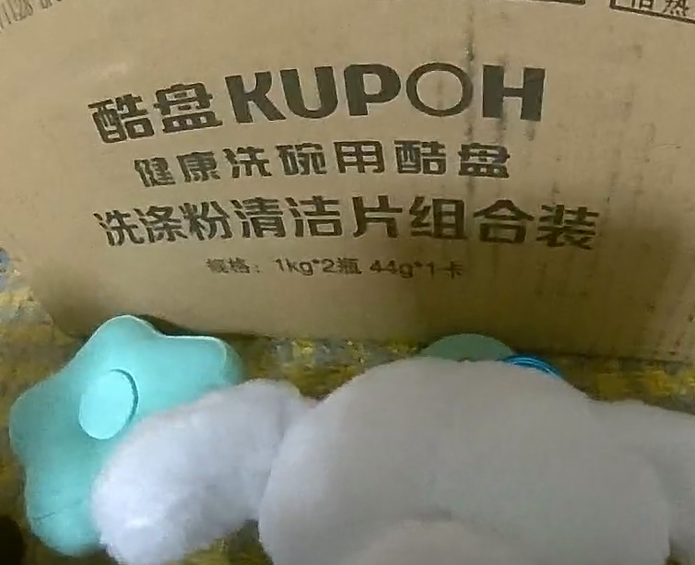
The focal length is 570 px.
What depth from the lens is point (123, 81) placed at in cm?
12.0

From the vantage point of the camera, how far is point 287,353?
18.1 cm

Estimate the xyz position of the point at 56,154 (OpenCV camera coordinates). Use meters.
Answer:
(-0.079, -0.039, 0.139)

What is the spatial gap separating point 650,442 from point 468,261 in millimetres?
64

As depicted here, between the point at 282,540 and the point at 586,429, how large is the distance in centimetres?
5.8

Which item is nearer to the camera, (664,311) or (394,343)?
(664,311)

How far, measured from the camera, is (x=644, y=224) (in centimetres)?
11.9

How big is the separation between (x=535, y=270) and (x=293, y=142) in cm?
6.7

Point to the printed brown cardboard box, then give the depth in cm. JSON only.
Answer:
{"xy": [410, 111], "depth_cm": 11.4}

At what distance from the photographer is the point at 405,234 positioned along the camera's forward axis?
0.458 ft

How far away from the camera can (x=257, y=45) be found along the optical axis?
0.109m

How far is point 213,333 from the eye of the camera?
187mm

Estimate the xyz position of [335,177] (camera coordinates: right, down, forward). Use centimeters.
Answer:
(-0.3, -2.4, 13.1)

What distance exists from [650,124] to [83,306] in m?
0.181

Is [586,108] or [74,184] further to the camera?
[74,184]

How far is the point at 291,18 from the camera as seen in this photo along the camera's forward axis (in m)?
0.104

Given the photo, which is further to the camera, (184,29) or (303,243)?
(303,243)

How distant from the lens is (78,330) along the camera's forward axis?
201 mm
